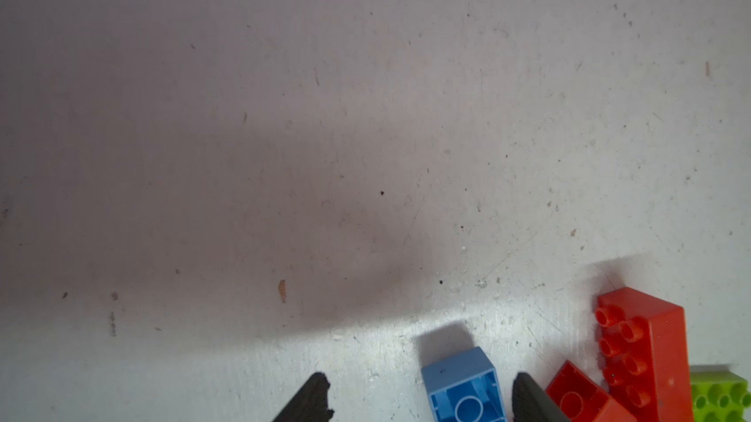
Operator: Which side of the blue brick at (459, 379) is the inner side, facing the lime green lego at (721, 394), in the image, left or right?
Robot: right
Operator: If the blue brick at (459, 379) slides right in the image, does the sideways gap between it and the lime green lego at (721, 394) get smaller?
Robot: yes
